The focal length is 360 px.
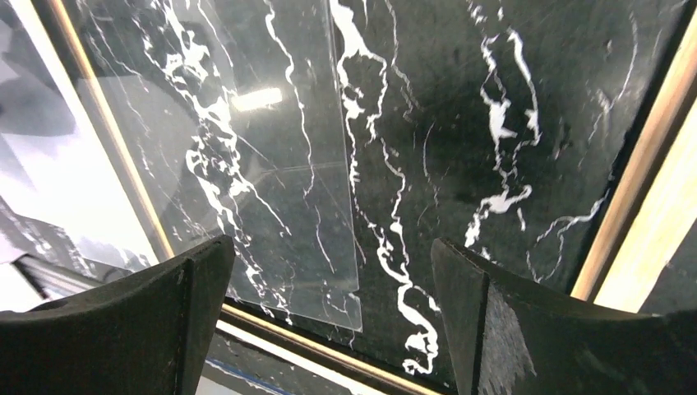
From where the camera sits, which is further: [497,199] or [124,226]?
[124,226]

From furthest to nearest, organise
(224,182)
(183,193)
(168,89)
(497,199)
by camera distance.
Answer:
(183,193), (224,182), (168,89), (497,199)

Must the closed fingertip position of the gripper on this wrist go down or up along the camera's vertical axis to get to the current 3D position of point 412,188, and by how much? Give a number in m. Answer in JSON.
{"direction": "up", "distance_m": 0.024}

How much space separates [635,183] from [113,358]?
0.539 feet

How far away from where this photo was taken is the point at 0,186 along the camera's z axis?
0.446 meters

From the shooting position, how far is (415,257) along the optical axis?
0.666 feet

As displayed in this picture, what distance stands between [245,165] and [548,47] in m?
0.172

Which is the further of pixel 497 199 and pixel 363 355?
pixel 363 355

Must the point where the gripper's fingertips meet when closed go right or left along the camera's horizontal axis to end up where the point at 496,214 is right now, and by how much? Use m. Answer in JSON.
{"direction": "right", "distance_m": 0.076}

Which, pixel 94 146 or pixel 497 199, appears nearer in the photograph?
pixel 497 199

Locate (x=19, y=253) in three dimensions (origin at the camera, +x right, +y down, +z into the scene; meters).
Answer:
(-0.601, 0.096, 0.642)

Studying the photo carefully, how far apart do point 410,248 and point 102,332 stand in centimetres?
15.6

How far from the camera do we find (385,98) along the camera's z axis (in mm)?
159

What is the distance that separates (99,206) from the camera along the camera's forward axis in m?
0.350

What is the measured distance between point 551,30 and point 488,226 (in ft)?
0.286

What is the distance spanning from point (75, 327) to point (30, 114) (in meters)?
0.353

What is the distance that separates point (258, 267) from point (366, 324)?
95 mm

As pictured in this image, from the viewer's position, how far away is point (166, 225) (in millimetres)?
311

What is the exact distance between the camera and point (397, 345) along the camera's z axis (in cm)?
25.6

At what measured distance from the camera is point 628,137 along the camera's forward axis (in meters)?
0.126

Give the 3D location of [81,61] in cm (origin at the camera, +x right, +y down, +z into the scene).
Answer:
(-18.3, -9.6, 24.1)

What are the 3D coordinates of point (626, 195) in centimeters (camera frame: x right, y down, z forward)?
(10.3, -0.2, 13.0)

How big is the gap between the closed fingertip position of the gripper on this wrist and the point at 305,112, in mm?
73

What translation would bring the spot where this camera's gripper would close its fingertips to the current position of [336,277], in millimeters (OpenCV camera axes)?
(-1, 35, 96)

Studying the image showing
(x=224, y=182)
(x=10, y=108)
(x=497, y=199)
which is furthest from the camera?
(x=10, y=108)

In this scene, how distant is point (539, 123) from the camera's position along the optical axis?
5.39 inches

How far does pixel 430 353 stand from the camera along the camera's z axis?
244mm
